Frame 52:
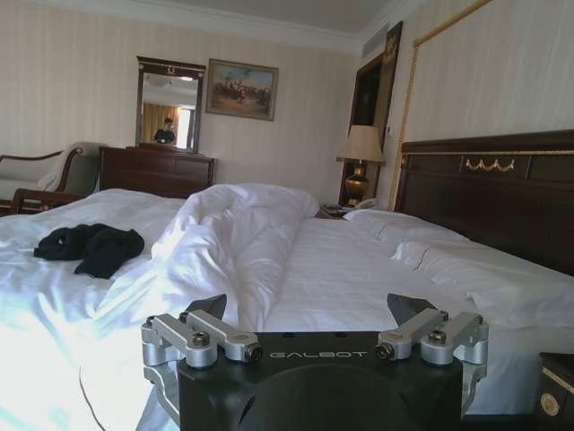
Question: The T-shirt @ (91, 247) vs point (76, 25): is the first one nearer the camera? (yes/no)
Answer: Yes.

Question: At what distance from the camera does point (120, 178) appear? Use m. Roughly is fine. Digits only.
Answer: 3.6

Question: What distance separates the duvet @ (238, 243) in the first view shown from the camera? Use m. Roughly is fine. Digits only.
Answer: 1.0

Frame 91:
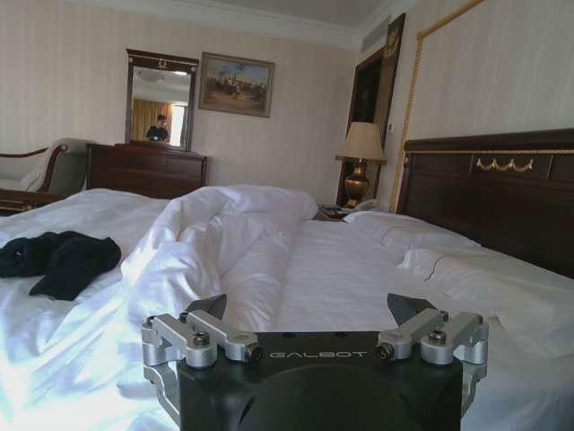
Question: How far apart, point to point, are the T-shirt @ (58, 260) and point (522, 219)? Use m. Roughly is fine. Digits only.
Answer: 1.7

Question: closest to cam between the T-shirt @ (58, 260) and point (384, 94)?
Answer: T-shirt @ (58, 260)

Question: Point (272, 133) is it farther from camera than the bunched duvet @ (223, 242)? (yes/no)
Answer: Yes.

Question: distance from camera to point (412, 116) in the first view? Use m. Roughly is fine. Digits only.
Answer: 2.7

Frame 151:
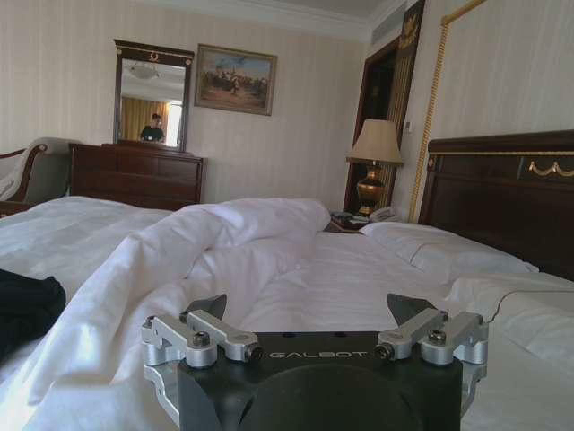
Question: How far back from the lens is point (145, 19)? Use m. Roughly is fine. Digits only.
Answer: 3.4

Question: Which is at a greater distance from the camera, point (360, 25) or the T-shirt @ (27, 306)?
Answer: point (360, 25)

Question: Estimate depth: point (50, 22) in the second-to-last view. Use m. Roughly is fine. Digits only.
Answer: 3.6

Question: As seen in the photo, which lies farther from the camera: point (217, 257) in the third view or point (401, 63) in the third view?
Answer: point (401, 63) in the third view

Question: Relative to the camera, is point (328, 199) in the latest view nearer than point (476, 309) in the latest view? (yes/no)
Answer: No.

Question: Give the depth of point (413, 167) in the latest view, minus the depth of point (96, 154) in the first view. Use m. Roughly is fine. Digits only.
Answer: -1.0

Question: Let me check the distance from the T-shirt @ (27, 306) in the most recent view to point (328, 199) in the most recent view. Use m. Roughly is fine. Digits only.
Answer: 3.5

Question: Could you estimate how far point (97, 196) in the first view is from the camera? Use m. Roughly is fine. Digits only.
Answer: 2.0

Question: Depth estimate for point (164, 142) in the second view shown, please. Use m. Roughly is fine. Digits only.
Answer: 3.9

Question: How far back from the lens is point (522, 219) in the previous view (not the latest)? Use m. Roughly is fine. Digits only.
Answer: 1.5

